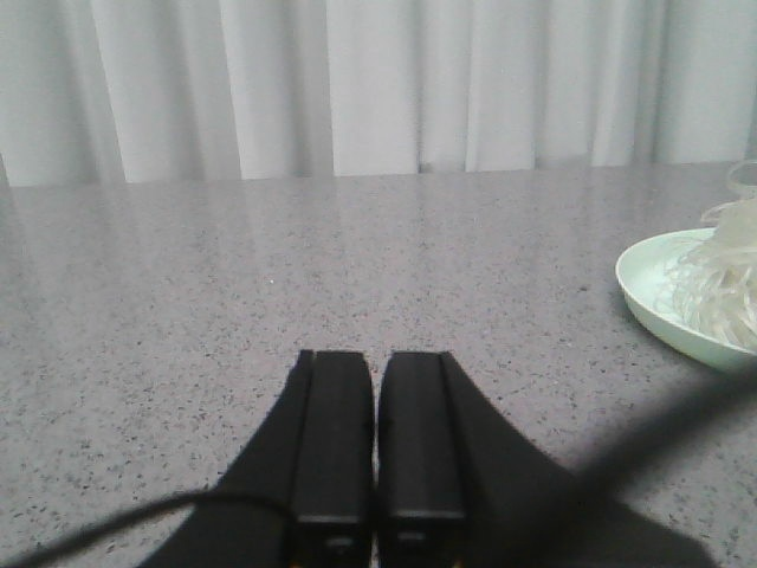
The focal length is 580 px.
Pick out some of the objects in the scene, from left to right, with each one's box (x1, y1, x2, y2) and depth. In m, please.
light green plate: [615, 228, 757, 373], 0.364 m
white stringy bundle: [669, 162, 757, 353], 0.290 m

